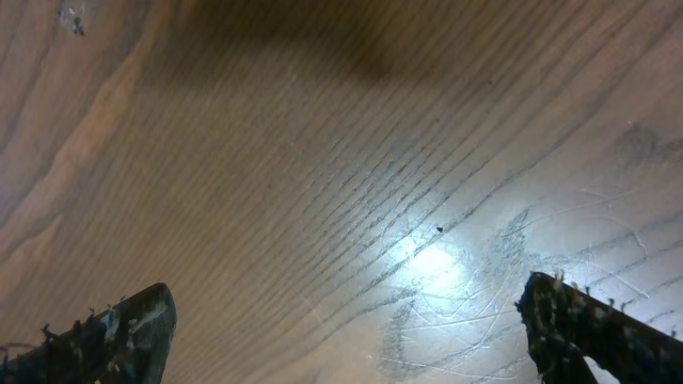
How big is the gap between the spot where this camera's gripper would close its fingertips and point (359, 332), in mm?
120

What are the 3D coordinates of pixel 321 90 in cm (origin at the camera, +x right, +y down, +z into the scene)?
(-0.8, -4.7, 16.3)

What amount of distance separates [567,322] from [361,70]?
124 millimetres

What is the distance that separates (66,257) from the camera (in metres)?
0.22

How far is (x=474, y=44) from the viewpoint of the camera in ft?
0.49

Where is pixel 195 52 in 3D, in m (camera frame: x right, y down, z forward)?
(-0.069, -0.066, 0.166)

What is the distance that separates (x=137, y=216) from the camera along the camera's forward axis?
0.654 feet

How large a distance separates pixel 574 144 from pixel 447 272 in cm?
8.6

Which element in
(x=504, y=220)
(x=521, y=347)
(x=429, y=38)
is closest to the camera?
(x=429, y=38)

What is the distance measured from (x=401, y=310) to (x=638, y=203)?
4.97 inches

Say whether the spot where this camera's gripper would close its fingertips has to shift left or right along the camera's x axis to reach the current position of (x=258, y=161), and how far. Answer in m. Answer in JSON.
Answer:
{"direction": "left", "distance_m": 0.041}

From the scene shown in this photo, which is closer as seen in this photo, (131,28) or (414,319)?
(131,28)

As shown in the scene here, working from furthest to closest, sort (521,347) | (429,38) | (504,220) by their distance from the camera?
1. (521,347)
2. (504,220)
3. (429,38)

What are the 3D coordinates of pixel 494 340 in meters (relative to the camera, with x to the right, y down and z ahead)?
(0.088, 0.085, 0.193)

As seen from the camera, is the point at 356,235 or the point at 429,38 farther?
the point at 356,235

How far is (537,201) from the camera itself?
0.17 metres

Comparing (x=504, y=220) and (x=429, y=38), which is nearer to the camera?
(x=429, y=38)

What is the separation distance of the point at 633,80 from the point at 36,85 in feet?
0.94

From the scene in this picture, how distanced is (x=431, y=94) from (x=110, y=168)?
17.6cm

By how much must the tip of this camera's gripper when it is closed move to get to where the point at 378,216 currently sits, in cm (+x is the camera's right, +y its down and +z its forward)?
(2.1, -2.2, 8.4)

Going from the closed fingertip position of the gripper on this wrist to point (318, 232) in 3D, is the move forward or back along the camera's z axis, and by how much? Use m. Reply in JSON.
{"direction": "forward", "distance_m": 0.092}

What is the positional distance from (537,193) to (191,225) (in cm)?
18.2

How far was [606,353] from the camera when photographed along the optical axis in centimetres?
6.6

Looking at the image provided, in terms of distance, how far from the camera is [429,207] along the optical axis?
0.17m

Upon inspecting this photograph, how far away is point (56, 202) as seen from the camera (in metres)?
0.20

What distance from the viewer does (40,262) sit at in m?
0.22

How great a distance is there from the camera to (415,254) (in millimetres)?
183
